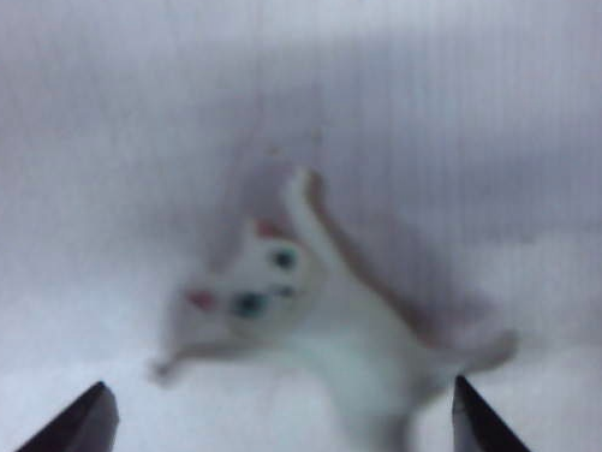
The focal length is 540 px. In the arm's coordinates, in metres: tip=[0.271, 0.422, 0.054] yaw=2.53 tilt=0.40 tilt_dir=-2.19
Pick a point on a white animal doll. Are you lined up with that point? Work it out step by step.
White animal doll: at (331, 331)
Where the gripper would land: (295, 339)
Offset right in the image ≈ 0.007 m
Offset up in the image ≈ 0.002 m
Image right, in the arm's axes = (cos(yaw), sin(yaw)) = (cos(2.53), sin(2.53)) = (-0.819, 0.574)
Image up, in the arm's axes = (-sin(yaw), cos(yaw)) = (-0.574, -0.819)
Move = offset right × image right + offset up × image up = 0.007 × (-0.819, 0.574) + 0.002 × (-0.574, -0.819) = (-0.007, 0.002) m
Target = tip + move = (0.271, 0.422) + (-0.007, 0.002) = (0.264, 0.424) m
Distance to move = √((-0.007)² + 0.002²) = 0.007 m
Lined up (within 0.02 m)? 0.007 < 0.02, so yes
